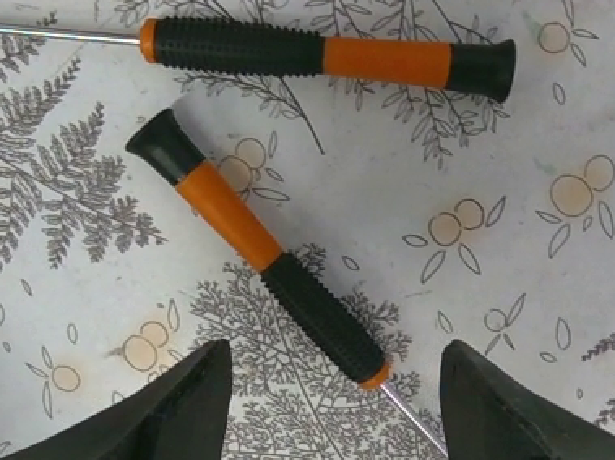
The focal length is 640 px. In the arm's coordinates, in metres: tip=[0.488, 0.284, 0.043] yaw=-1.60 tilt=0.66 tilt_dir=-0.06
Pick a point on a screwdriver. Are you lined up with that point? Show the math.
Screwdriver: pixel (221, 46)
Spot straight below the gripper: (332, 319)
Gap right in the picture ≈ -0.027 m
Gap up in the picture ≈ 0.071 m
Picture right, in the arm's axes = (cos(yaw), sin(yaw)) = (cos(-1.60), sin(-1.60)) = (-0.029, -1.000)
Picture up, in the arm's axes = (-sin(yaw), cos(yaw)) = (1.000, -0.029)
Move = gap right × picture right + gap up × picture up = -0.027 × (-0.029, -1.000) + 0.071 × (1.000, -0.029) = (0.072, 0.025) m
New position = tip + move = (0.488, 0.284) + (0.072, 0.025) = (0.560, 0.309) m
Distance to move = √(0.072² + 0.025²) = 0.076 m
Lined up (within 0.02 m)? 0.076 ≥ 0.02, so no
